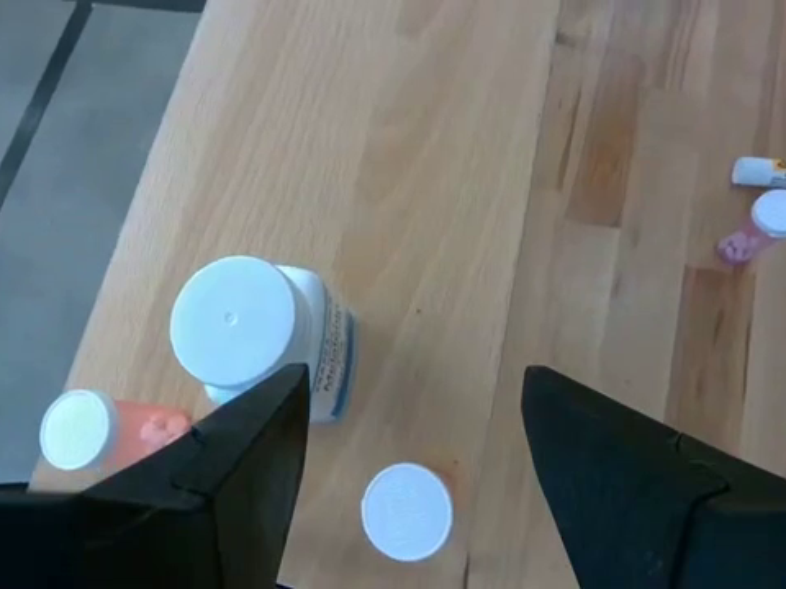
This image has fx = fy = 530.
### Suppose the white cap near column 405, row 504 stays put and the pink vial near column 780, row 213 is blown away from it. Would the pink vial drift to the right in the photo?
yes

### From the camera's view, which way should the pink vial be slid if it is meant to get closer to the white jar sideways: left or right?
left

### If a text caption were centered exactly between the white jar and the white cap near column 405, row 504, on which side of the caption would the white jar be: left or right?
left

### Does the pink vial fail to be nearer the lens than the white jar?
yes

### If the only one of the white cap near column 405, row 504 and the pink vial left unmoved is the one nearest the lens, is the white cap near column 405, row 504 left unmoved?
yes

